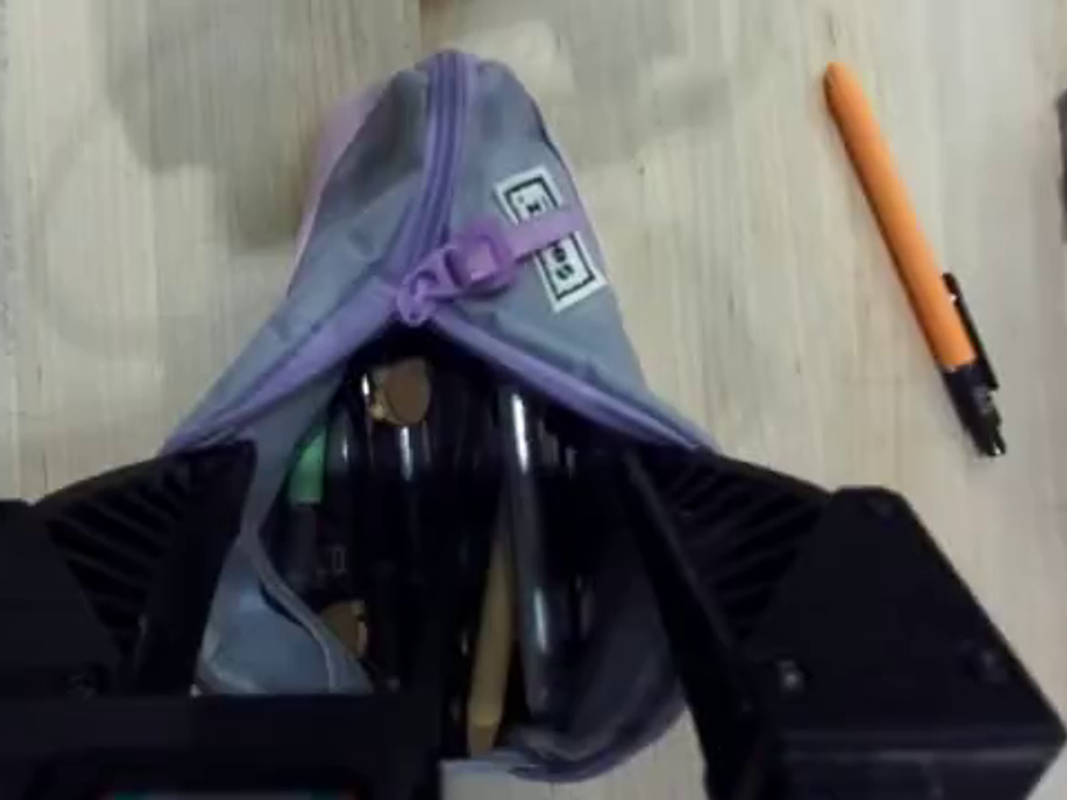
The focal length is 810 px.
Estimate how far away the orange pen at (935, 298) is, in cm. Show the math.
Actual size ≈ 14.5 cm
Edge pixels: (837, 64), (1001, 453)
Apparent size = sqrt((1001 - 837)^2 + (453 - 64)^2) = 422 px
Distance = focal length * actual size / apparent size = 810 * 14.5 / 422 = 27.8 cm
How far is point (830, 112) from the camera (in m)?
0.29
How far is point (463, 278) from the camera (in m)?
0.21
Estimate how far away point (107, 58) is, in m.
0.27
